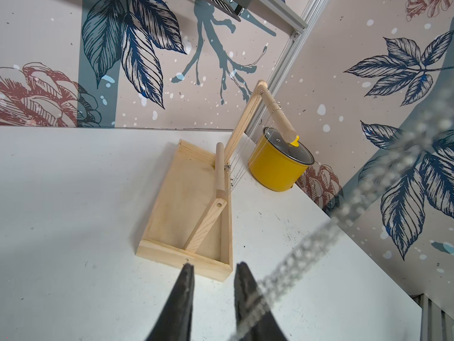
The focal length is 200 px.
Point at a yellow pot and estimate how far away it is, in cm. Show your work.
Pixel: (278, 162)
Opposite edges: (255, 149), (300, 175)
Span in pixels = √((300 - 255)² + (175 - 149)²) = 52 px
Physical span ≈ 14.7 cm
Distance = focal length × physical span / span in pixels = 200 × 14.7 / 52 = 56.5 cm
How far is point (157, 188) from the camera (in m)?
0.432
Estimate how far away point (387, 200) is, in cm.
57.8
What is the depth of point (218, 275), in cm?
32.8
